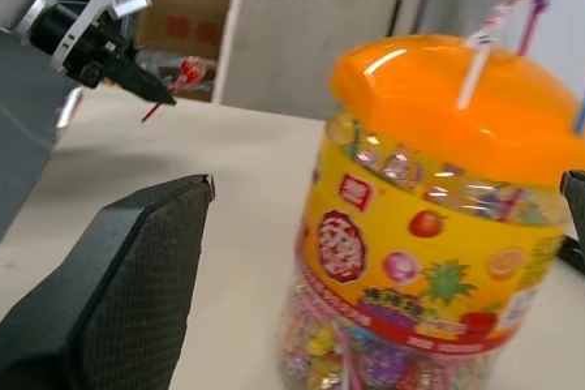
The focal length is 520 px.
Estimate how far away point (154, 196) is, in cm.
8.2
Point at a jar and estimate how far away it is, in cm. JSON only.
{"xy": [421, 279], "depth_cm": 23.8}
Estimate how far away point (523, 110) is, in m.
0.22
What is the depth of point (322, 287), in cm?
27.0
